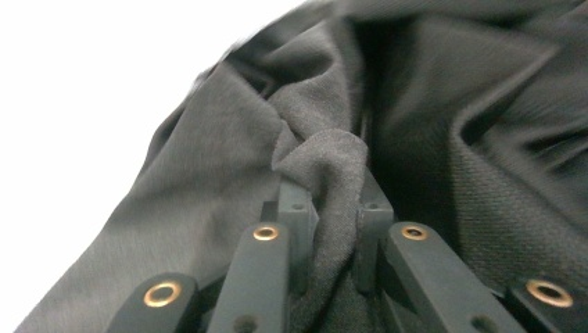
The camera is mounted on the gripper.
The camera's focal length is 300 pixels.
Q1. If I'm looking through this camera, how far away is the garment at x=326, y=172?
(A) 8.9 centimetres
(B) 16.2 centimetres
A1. A

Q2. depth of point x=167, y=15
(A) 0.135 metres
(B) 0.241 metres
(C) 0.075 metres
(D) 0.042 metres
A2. B

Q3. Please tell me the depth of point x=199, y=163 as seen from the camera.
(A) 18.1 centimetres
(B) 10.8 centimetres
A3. B

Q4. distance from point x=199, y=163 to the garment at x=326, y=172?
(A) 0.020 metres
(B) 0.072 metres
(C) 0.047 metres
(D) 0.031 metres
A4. C

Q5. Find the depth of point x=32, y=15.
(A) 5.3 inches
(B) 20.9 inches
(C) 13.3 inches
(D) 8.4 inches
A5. D

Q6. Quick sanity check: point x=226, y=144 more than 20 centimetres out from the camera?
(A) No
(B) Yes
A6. A

